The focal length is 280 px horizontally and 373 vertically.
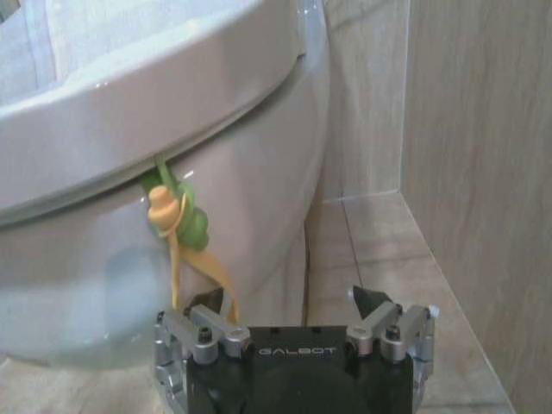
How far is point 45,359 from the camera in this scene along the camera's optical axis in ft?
0.62

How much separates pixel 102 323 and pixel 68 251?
42 mm

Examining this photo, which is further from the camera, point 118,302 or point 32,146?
point 118,302

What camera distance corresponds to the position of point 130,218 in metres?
0.17

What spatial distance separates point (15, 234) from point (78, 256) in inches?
1.33

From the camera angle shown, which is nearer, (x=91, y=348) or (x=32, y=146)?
(x=32, y=146)

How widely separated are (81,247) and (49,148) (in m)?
0.05

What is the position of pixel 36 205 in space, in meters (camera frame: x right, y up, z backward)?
(-0.135, 0.002, -0.155)

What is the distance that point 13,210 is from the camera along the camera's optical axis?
0.491 feet

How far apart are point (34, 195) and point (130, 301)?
0.07m

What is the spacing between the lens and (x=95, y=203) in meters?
0.17

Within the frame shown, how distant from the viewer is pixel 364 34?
0.69 m

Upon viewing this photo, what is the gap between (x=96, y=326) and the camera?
182 millimetres

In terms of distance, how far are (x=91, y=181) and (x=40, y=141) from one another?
2.7 centimetres

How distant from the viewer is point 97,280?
17.7 cm

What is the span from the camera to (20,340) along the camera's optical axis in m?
0.18

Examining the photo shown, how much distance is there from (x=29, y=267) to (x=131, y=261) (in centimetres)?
5.8

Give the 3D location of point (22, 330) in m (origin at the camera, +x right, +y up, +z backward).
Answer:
(-0.166, -0.059, -0.179)

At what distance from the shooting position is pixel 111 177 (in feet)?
0.53

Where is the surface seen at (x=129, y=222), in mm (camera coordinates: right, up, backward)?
(-92, -5, -172)
